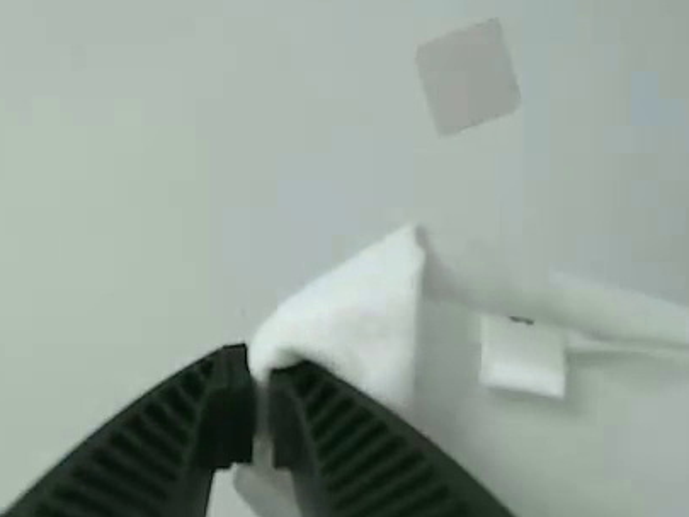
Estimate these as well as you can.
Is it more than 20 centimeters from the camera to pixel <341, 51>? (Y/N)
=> Y
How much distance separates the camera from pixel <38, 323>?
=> 42.7 centimeters
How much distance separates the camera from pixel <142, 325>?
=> 43.5 centimeters
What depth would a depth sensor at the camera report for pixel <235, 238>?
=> 43.3 centimeters
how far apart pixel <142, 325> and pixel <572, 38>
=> 29.9 centimeters
